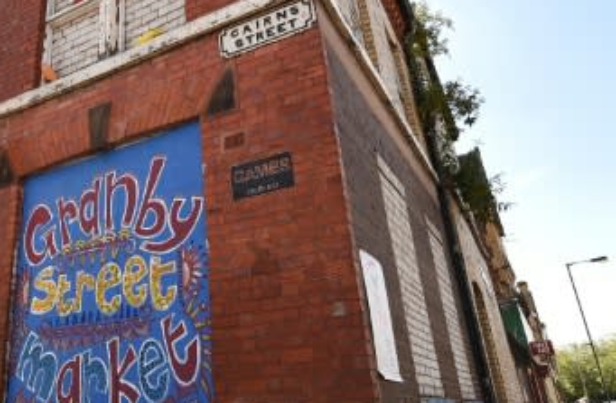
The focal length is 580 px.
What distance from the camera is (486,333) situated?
1144 centimetres

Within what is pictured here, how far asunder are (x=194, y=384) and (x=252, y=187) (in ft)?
5.26

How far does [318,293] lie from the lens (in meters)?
4.26

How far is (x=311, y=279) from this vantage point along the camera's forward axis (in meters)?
4.30

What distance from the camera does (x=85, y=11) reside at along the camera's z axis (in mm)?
6519

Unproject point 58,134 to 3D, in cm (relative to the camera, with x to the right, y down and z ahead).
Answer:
(-264, -71, 568)

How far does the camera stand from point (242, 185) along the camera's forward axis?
4.67 m

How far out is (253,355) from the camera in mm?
4314

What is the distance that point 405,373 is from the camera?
522 cm

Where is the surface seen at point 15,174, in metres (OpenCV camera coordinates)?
(-3.22, -0.29, 5.83)

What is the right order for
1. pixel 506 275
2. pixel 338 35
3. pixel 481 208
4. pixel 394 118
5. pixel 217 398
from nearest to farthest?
pixel 217 398 < pixel 338 35 < pixel 394 118 < pixel 481 208 < pixel 506 275

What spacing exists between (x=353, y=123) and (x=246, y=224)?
4.92ft

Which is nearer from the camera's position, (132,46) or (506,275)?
(132,46)

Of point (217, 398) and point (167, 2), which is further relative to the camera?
point (167, 2)

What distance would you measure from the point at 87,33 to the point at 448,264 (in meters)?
6.41

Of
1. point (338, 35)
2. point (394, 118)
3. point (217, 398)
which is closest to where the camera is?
point (217, 398)

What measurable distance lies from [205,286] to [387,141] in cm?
319

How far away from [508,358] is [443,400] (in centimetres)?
803

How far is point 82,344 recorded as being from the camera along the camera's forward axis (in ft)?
16.5

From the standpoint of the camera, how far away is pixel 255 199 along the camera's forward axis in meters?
4.60

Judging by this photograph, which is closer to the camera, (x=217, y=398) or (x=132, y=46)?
(x=217, y=398)

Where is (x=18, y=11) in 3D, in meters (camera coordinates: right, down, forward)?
(-3.78, -2.51, 6.81)

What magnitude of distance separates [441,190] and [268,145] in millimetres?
6018
